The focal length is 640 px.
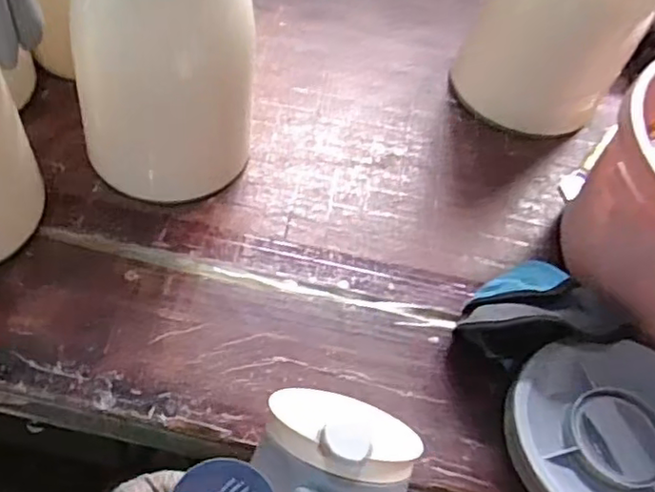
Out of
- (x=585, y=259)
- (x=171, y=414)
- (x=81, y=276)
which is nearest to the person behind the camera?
(x=171, y=414)

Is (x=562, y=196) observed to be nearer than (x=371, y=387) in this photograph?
No

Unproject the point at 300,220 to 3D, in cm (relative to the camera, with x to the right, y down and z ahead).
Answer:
(-2.4, -2.0, 52.6)

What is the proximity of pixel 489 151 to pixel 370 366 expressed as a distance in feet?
0.842

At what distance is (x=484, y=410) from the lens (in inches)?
17.91

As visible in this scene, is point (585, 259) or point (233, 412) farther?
point (585, 259)

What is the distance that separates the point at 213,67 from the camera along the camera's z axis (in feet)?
1.475

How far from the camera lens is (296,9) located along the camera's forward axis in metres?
0.691

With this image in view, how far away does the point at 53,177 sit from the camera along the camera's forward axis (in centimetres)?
51.0

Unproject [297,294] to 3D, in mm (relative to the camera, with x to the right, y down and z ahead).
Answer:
(-24, 37, 487)

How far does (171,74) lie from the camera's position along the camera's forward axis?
17.44 inches

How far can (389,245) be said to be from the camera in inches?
20.85

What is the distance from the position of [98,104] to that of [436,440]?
13.17 inches

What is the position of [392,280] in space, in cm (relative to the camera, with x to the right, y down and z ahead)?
(4.8, 2.7, 50.8)

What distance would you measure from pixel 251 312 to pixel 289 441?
148mm

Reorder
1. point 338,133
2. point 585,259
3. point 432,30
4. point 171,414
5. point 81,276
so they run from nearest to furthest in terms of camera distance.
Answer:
point 171,414 < point 81,276 < point 585,259 < point 338,133 < point 432,30

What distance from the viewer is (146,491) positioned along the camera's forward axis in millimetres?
283

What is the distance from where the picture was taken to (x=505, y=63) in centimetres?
59.5

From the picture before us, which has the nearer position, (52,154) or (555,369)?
(555,369)

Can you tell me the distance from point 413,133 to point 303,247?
0.554 ft

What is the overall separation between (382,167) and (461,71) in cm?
13.3

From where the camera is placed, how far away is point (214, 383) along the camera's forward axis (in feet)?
1.423

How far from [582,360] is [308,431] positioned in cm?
21.9
